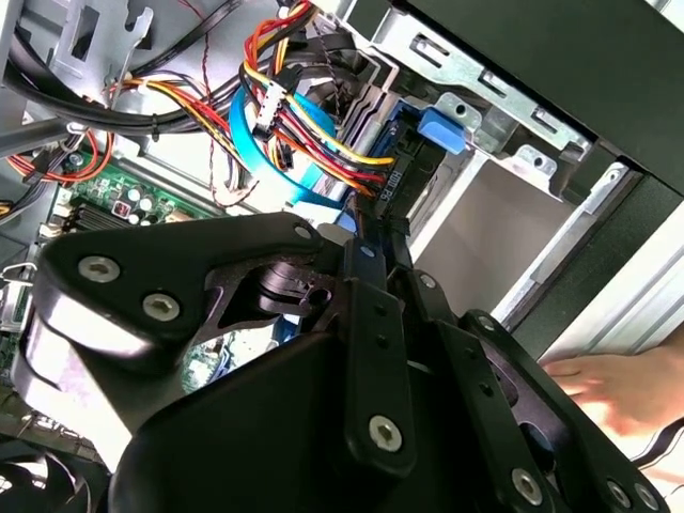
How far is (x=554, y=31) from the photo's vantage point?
4.87 inches

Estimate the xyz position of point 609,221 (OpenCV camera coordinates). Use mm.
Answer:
(96, -12, 150)

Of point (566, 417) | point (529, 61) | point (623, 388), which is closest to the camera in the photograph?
point (566, 417)

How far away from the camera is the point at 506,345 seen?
113mm

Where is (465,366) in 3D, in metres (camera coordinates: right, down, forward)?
(0.026, 0.023, 0.089)

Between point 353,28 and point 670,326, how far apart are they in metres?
0.42

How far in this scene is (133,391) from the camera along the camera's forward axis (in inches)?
2.59

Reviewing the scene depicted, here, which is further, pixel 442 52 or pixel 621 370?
pixel 621 370

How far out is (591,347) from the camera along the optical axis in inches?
15.53

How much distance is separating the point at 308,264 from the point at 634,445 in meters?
0.41

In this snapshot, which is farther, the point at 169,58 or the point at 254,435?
the point at 169,58

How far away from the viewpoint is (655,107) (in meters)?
0.13

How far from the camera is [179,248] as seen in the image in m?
0.08

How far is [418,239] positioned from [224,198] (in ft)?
0.59

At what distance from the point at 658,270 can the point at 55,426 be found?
21.02 inches

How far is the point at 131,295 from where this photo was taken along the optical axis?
6.9 cm

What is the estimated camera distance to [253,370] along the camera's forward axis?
7.4 cm

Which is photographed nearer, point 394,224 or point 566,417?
point 566,417

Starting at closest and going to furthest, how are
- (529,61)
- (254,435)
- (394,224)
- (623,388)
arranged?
(254,435)
(529,61)
(394,224)
(623,388)

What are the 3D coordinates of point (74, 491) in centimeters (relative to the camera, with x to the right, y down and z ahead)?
(-20.8, 18.5, 32.7)

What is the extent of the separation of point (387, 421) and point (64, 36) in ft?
0.83

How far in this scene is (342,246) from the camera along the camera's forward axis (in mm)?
125

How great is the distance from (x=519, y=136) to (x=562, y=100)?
0.93 inches
